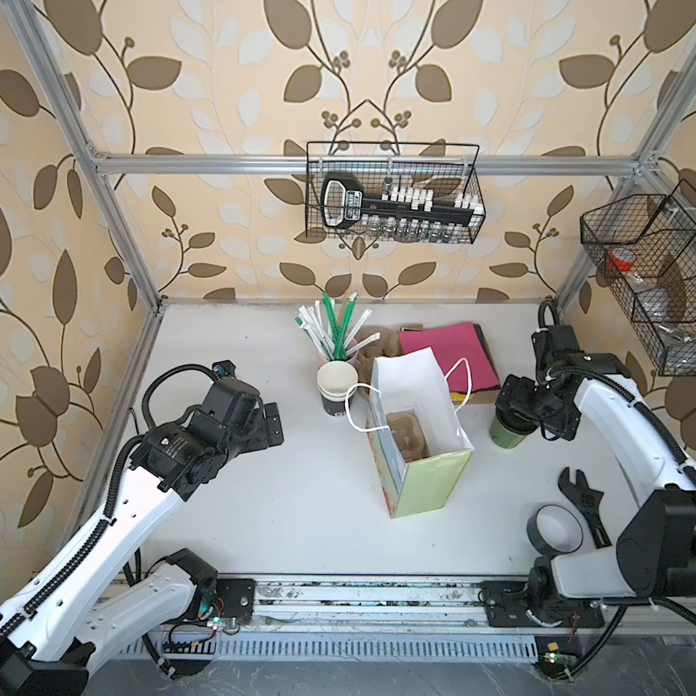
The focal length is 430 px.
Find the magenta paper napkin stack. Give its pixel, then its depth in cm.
(461, 351), 105.4 cm
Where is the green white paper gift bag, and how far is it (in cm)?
(421, 450), 90.0 cm
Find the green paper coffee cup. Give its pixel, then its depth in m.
(504, 437), 0.878 m
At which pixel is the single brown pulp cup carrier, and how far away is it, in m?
(405, 427), 0.955 m
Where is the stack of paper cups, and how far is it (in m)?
(335, 378), 0.917 m
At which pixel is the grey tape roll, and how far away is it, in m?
(551, 529), 0.836 m
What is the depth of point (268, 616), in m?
0.74
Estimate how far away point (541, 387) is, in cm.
69.0
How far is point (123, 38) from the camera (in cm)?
77.5
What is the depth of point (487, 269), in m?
1.17
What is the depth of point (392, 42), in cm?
77.3
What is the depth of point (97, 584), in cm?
42.3
